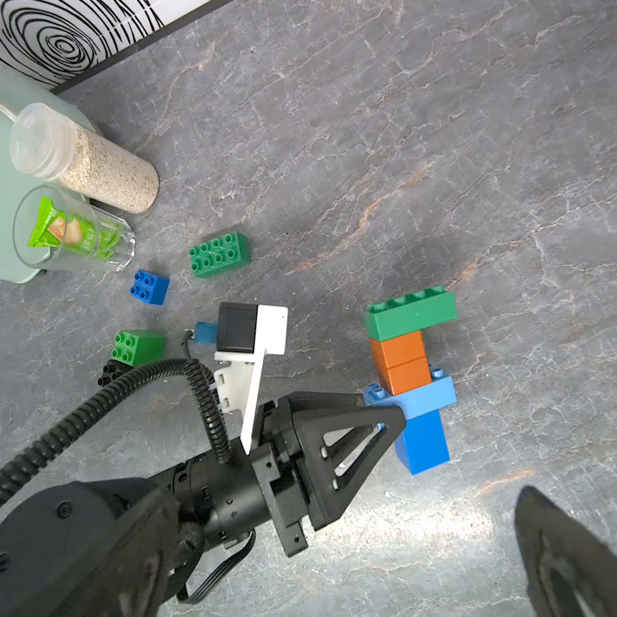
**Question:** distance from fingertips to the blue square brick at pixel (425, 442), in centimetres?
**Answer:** The blue square brick at pixel (425, 442) is 18.3 centimetres away.

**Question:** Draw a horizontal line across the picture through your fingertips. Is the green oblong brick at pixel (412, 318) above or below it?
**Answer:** The green oblong brick at pixel (412, 318) appears above the fingertips in the picture.

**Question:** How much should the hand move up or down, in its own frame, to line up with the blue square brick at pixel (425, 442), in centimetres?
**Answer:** In gripper coordinates, the vertical correction needed to align with the blue square brick at pixel (425, 442) is 11.5 centimetres down.

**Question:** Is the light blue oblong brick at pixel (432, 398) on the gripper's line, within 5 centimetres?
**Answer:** no

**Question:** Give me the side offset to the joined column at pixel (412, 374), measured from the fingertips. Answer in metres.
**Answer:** Roughly 0.047 metres right.

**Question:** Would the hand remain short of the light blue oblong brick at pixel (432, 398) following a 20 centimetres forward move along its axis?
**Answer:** no

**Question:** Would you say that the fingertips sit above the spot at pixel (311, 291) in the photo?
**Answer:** No.

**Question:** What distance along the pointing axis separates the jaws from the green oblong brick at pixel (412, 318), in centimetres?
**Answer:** About 16.3 centimetres along the axis.

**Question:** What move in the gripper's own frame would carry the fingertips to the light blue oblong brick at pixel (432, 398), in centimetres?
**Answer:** Using the gripper's own axes, the move from the fingertips to the light blue oblong brick at pixel (432, 398) is 6.3 centimetres right, 8.4 centimetres down and 14.1 centimetres forward.

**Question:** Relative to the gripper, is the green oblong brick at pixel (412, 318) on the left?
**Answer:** no

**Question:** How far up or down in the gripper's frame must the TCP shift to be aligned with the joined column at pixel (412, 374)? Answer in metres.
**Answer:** The gripper's vertical error to the joined column at pixel (412, 374), expressed in its own frame, is 0.068 metres down.

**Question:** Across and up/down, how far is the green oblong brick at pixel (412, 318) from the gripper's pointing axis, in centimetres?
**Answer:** To line the gripper up with the green oblong brick at pixel (412, 318) in its own frame, it should move 4.7 centimetres right and 3.3 centimetres down.

